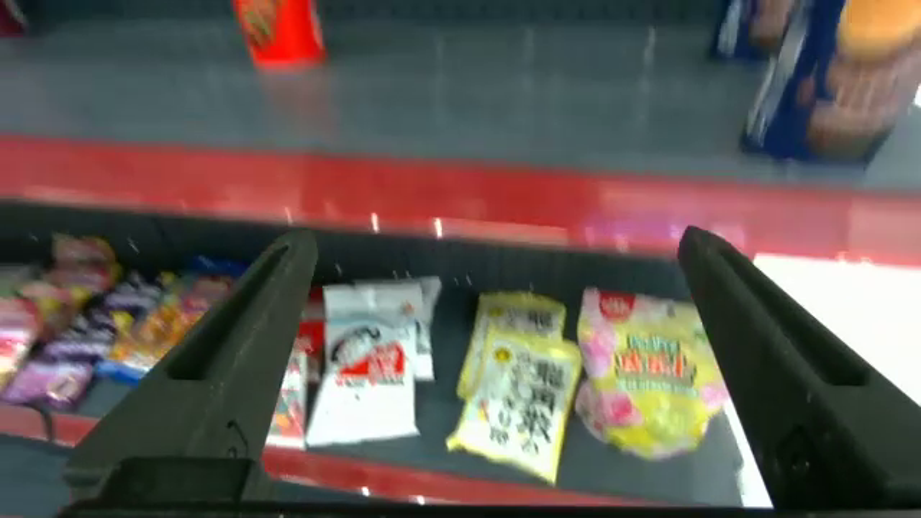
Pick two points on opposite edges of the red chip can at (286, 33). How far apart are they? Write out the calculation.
Real size: about 6.2 cm
Endpoints: (243, 33), (321, 33)
Apparent size = 321 - 243 = 78 px
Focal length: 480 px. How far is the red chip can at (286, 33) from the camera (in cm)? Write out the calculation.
Distance = focal length * real size / apparent size = 480 * 6.2 / 78 = 38.2 cm
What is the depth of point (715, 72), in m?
0.378
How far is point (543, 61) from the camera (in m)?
0.411
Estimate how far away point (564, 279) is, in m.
0.742
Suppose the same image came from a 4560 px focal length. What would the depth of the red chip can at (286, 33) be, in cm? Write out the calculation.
Distance = focal length * real size / apparent size = 4560 * 6.2 / 78 = 362.5 cm
